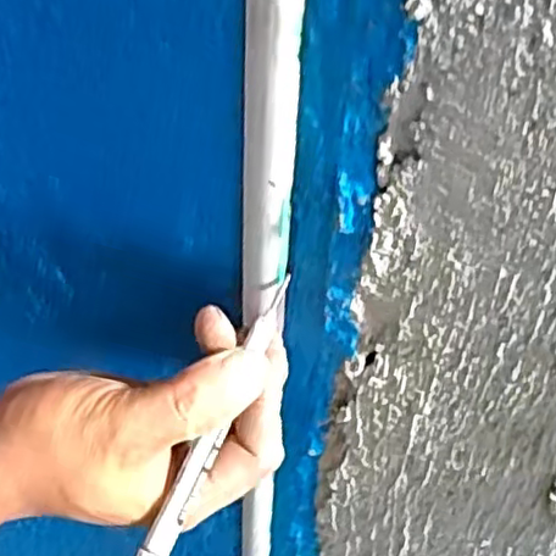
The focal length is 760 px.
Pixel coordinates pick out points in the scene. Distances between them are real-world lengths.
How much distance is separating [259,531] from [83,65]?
0.287 meters

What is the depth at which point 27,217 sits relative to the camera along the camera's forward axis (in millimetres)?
381

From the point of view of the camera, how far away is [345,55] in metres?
0.250

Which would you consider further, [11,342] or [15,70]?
[11,342]

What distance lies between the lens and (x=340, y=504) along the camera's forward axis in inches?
15.51

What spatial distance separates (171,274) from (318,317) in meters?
0.070

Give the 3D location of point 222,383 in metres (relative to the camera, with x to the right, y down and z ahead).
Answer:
(-0.021, 0.041, 0.288)

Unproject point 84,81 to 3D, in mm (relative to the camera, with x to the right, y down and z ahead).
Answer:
(-73, -73, 314)

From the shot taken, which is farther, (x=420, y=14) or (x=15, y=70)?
(x=15, y=70)

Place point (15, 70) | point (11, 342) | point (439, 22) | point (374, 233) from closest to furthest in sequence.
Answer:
point (439, 22)
point (374, 233)
point (15, 70)
point (11, 342)

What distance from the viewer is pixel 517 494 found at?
0.327 m

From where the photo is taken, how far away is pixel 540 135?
233 millimetres

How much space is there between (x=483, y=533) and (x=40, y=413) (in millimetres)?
213

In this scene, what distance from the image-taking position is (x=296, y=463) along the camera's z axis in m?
0.389

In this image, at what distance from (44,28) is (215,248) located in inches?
4.00

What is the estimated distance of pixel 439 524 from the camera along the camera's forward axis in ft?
1.196

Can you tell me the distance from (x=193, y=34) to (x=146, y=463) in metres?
0.154

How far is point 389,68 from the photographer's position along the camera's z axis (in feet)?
0.802

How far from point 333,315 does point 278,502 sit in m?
0.159

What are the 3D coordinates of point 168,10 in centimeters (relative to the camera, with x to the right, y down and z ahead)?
(-3.6, -8.9, 28.0)

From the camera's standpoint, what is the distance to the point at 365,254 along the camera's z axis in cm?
28.7

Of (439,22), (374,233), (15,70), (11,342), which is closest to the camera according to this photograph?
(439,22)

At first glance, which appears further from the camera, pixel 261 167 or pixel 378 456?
pixel 378 456
